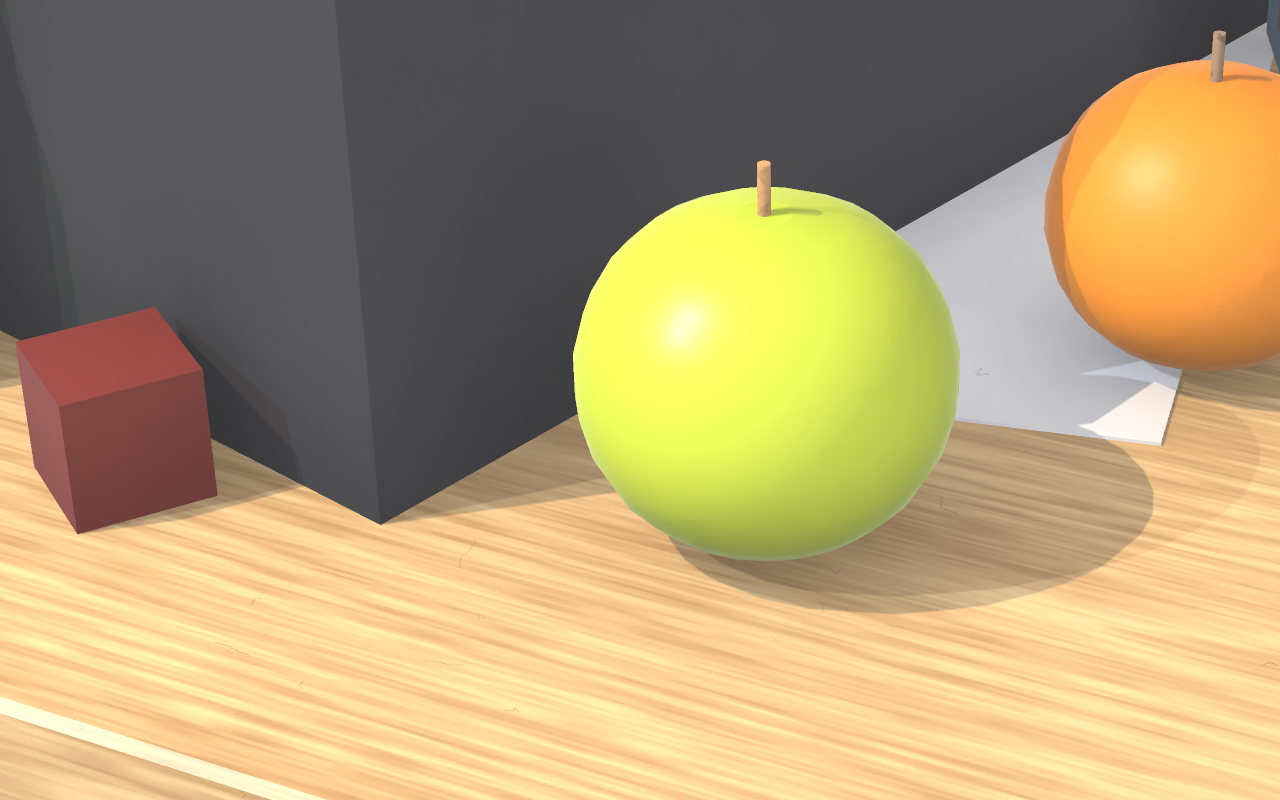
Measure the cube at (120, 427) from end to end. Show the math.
True size: about 4.0 cm
Endpoints: (94, 322), (142, 515)
Apparent size = sqrt((142 - 94)^2 + (515 - 322)^2) = 199 px
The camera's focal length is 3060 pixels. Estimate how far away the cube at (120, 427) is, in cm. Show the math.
Depth = focal length * true size / apparent size = 3060 * 4.0 / 199 = 61.5 cm
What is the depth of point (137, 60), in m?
0.590
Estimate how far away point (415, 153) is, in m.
0.568
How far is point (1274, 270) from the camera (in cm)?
60.0
